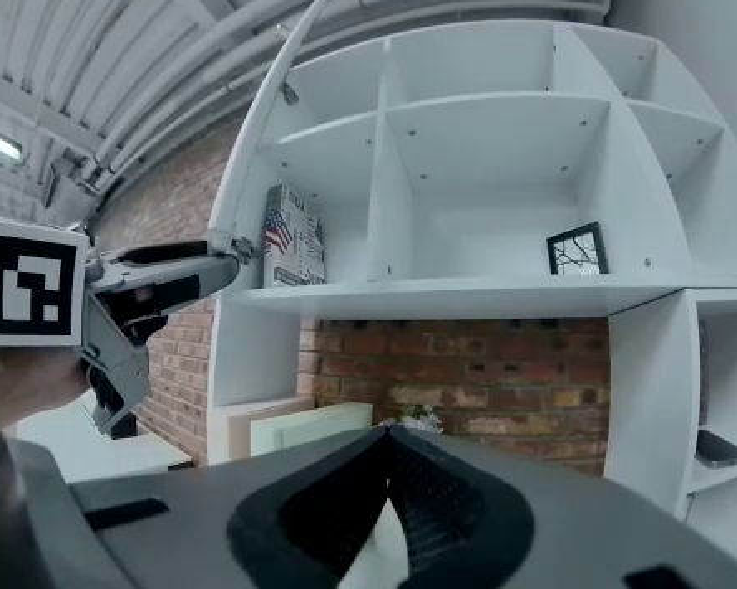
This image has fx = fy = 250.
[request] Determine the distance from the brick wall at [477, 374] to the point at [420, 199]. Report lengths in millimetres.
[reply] About 425 mm
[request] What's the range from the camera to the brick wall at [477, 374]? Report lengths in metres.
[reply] About 0.497 m
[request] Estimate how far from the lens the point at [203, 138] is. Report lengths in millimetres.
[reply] About 1285 mm
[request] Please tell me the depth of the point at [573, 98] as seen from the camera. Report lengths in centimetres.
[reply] About 26.3 cm
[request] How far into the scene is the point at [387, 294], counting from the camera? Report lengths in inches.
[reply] About 12.3 in
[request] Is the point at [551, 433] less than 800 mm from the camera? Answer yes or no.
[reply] Yes
